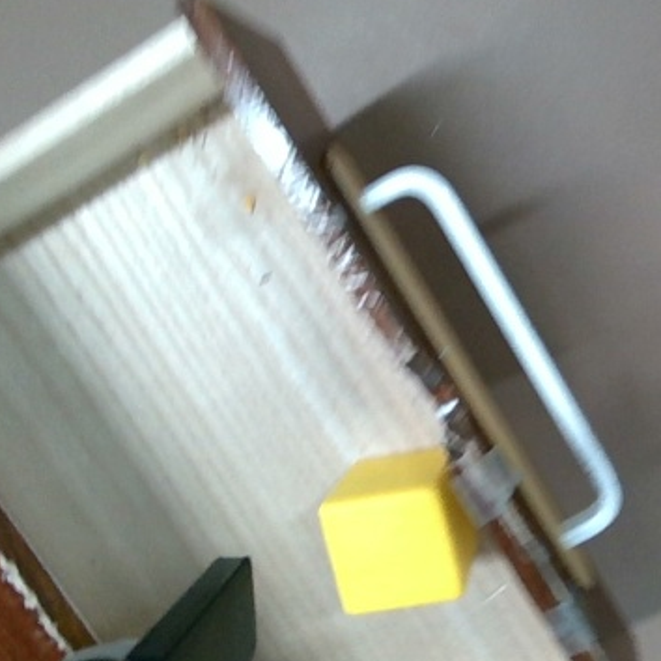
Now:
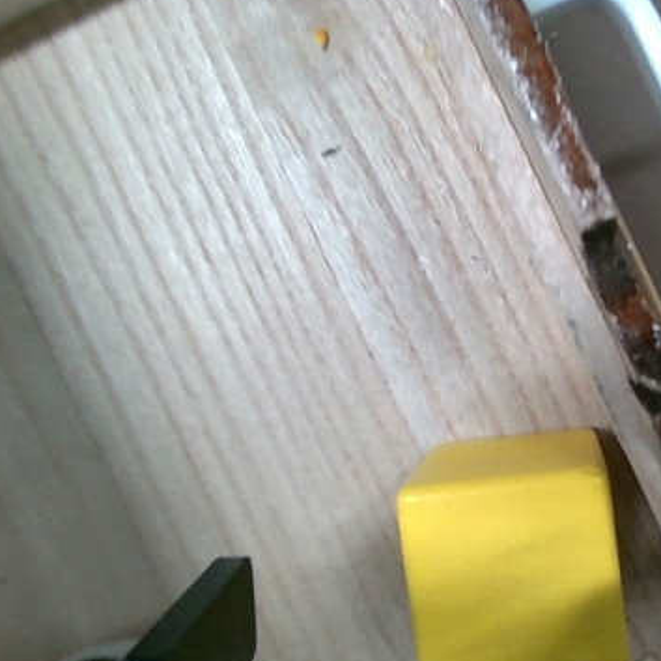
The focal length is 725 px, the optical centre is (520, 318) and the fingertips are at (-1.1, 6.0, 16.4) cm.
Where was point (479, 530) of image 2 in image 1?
[367, 525]
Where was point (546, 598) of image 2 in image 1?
[410, 564]
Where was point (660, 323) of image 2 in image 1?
[462, 398]
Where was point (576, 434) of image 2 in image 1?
[437, 452]
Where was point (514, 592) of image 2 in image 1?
[391, 561]
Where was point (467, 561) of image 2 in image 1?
[362, 544]
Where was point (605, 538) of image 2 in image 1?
[440, 528]
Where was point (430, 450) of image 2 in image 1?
[352, 464]
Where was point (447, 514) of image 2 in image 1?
[348, 516]
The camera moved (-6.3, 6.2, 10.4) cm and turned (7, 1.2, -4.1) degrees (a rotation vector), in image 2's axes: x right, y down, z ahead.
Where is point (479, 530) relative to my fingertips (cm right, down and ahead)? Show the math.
Same point in image 1: (367, 525)
Lens distortion: small
Corrected for the turn = (367, 525) rotated by (-7, -1.2, 4.1) degrees = (326, 613)
Shift in x = 326 - 479 = -153 px
Pixels from centre = 326 - 520 = -194 px
Depth = (focal length × move right - pixels from centre × move ahead) / shift = (725 × (-6.3) - (-194) × 10.4) / (-153) = (-4567.5 - (-2017.6)) / (-153) = -2549.9 / (-153) = 16.7 cm
Right of the camera = (x - centre x) × depth / focal length = (479 - 520) × 16.7 / 725 = -0.9 cm
Down from the camera = (y - centre y) × depth / focal length = (530 - 318) × 16.7 / 725 = 4.9 cm
Offset = (right, down, depth) - fingertips = (-0.9, 4.9, 16.7) - (-1.1, 6.0, 16.4) = (0.2, -1.1, 0.3) cm
Between the fingers? maybe
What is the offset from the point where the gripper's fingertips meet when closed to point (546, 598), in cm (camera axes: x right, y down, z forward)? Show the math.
Same point in image 1: (410, 564)
Lens distortion: small
Corrected for the turn = (410, 564) rotated by (-7, -1.2, 4.1) degrees = (367, 659)
Shift in x = 367 - 546 = -179 px
Pixels from centre = 367 - 520 = -153 px
Depth = (focal length × move right - pixels from centre × move ahead) / shift = (725 × (-6.3) - (-153) × 10.4) / (-179) = (-4567.5 - (-1591.2)) / (-179) = -2976.3 / (-179) = 16.6 cm
Right of the camera = (x - centre x) × depth / focal length = (546 - 520) × 16.6 / 725 = 0.6 cm
Down from the camera = (y - centre y) × depth / focal length = (598 - 318) × 16.6 / 725 = 6.4 cm
Offset = (right, down, depth) - fingertips = (0.6, 6.4, 16.6) - (-1.1, 6.0, 16.4) = (1.7, 0.4, 0.2) cm
Between the fingers? yes
